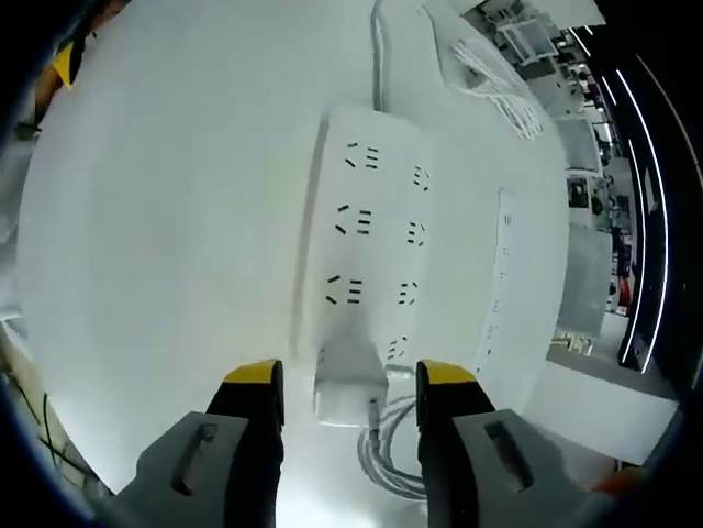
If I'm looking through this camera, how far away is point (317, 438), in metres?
about 0.185 m

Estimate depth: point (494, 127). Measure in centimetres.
about 25.8 cm

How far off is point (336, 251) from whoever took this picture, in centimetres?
about 14.0 cm

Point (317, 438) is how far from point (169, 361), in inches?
about 6.2 in

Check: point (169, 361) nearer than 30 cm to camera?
yes

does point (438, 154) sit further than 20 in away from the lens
no

